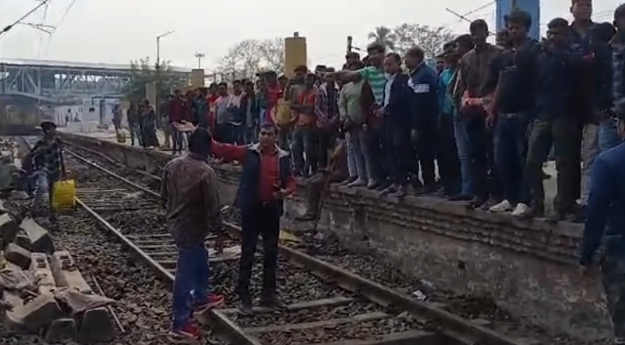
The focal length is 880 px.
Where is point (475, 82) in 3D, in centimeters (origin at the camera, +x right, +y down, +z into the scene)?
(168, -93, 909)

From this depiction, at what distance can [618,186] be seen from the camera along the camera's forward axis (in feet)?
17.1

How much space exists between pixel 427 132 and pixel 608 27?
3.00 m

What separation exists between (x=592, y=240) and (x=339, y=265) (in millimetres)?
5756

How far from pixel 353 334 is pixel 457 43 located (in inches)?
155

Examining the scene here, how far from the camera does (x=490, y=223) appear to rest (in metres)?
8.71

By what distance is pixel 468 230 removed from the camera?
9.13 meters

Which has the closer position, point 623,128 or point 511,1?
point 623,128

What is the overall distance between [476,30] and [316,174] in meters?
4.62

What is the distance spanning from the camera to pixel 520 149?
8.55m

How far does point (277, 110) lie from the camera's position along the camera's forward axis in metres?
14.6

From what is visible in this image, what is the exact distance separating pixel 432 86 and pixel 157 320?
13.7 ft

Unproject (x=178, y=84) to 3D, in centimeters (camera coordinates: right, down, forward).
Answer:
(-989, -649, 6439)

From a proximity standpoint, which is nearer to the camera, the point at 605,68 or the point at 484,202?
the point at 605,68

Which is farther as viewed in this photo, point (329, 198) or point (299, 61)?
point (299, 61)

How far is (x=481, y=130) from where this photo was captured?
9.26 meters

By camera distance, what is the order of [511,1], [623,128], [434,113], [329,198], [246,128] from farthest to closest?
[511,1], [246,128], [329,198], [434,113], [623,128]

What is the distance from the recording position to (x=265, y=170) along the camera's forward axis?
8.17m

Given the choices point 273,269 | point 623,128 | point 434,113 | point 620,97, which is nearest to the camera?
point 623,128

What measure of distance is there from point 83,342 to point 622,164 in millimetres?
4551

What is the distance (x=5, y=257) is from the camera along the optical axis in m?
9.93

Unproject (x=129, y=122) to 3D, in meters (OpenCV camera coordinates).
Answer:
(-7.60, -2.07, 36.18)

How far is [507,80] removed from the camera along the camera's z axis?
26.9 feet
